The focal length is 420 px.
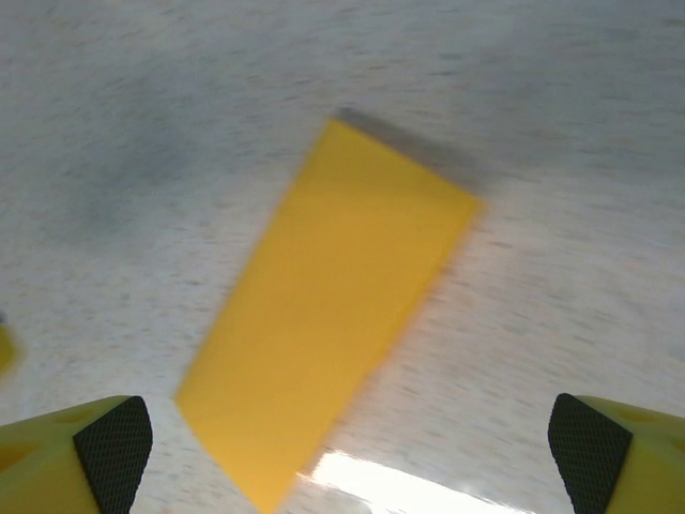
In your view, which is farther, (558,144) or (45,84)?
(45,84)

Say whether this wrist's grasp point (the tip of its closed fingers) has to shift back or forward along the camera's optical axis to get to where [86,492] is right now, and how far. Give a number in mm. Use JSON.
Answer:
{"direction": "back", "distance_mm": 21}

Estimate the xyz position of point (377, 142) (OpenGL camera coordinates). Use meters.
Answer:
(0.017, 0.061, -0.215)

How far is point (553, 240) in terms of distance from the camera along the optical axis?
0.185 m

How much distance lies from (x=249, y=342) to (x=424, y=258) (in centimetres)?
11.2

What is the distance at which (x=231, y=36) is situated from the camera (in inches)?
10.21

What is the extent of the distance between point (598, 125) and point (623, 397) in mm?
115

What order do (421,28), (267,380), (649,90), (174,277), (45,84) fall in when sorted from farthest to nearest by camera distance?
(45,84)
(174,277)
(267,380)
(421,28)
(649,90)

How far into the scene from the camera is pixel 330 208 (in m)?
0.225

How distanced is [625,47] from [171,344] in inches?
11.43

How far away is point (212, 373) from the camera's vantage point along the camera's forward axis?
9.92 inches

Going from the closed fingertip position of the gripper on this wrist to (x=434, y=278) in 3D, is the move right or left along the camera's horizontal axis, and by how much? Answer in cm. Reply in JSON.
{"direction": "right", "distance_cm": 4.3}

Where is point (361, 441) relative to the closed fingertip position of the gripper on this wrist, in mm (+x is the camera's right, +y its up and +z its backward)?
(8, -60, -126)

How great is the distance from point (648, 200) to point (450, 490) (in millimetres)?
157

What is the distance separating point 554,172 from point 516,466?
13.3 centimetres

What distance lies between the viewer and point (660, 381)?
0.168 m

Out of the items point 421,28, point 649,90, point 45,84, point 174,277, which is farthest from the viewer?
point 45,84

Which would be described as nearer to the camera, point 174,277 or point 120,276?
point 174,277

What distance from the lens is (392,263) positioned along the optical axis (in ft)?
0.688

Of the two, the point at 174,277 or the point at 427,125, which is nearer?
the point at 427,125

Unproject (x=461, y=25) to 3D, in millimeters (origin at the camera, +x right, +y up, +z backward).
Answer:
(57, 115, -203)

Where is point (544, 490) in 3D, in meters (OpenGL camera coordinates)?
(0.089, -0.102, -0.183)

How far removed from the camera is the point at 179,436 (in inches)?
10.58

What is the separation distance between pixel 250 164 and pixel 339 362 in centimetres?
12.7

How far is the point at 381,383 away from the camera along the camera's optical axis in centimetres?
21.5

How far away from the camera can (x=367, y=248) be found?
0.705 feet

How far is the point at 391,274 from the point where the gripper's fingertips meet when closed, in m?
0.122
